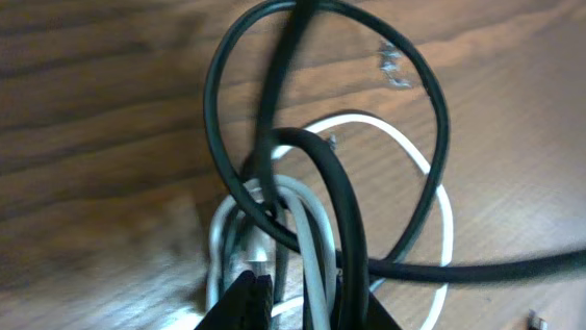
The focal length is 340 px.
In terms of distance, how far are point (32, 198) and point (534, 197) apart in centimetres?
26.3

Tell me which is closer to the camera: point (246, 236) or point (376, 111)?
point (246, 236)

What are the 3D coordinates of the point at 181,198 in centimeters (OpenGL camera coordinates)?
(-4.1, -1.2, -12.5)

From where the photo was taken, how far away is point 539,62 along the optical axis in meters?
0.216

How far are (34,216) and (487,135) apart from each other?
8.56 inches

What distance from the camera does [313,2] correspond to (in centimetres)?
14.7

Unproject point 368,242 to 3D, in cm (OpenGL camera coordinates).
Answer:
(3.6, -3.7, -16.0)

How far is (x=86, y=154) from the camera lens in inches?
4.43

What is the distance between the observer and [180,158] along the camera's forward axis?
0.410ft

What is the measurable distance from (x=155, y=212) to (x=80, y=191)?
0.081 ft

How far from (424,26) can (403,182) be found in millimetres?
82

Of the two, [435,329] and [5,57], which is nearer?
[5,57]

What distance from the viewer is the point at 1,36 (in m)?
0.103

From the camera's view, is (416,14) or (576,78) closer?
(416,14)

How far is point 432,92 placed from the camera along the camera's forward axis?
17.7 cm

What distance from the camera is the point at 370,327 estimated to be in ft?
0.206

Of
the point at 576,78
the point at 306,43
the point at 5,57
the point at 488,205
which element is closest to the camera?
the point at 5,57

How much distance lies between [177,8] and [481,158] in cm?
17.5

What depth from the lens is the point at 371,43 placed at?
6.31 inches

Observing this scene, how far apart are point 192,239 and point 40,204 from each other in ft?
0.161

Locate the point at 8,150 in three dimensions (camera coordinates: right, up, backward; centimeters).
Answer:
(-8.7, 0.4, -10.4)

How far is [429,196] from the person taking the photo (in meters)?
0.176

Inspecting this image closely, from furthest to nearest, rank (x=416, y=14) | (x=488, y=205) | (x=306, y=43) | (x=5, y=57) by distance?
(x=488, y=205) > (x=416, y=14) > (x=306, y=43) > (x=5, y=57)
